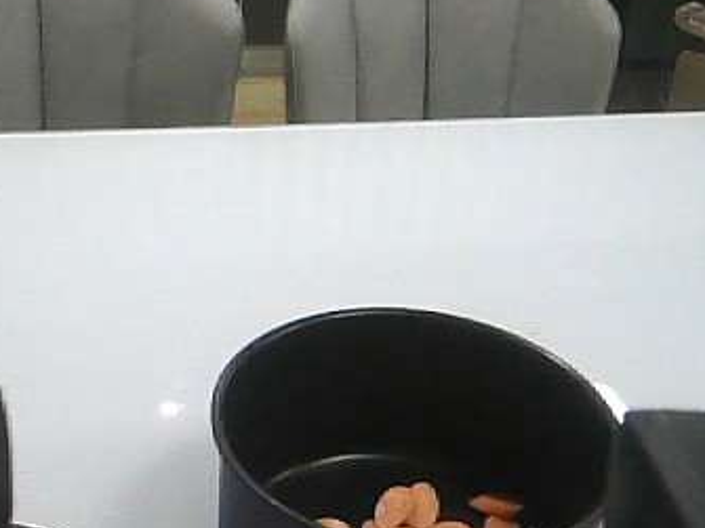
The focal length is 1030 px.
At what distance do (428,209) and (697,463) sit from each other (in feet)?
2.40

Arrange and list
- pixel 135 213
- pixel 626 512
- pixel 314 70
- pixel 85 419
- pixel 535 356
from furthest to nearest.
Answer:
pixel 314 70 → pixel 135 213 → pixel 85 419 → pixel 535 356 → pixel 626 512

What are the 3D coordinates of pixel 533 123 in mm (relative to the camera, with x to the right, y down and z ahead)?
(181, -141, 1032)

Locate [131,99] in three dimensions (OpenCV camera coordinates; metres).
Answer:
(-0.287, -0.213, 1.327)

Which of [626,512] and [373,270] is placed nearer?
[626,512]

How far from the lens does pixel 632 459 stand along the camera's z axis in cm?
10.2

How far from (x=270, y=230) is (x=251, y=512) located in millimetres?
399

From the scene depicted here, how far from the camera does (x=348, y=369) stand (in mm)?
508

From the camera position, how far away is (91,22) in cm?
129.9

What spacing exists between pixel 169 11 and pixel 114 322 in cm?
73.6

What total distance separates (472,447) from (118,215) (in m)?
0.37

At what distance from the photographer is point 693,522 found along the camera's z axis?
9.1cm

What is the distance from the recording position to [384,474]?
524 millimetres

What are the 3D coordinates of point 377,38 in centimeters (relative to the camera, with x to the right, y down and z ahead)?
(3.4, -30.7, 139.5)

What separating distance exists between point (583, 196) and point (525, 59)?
1.980 ft

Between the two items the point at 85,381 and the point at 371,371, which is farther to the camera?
the point at 85,381

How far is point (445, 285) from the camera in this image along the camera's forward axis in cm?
71.7

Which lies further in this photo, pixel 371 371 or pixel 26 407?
pixel 26 407

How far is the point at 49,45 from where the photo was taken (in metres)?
1.31

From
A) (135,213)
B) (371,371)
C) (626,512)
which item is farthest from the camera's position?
(135,213)

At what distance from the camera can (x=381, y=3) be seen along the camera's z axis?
4.553ft

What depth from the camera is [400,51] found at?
1.42 metres

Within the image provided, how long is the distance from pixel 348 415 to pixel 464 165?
1.458 feet
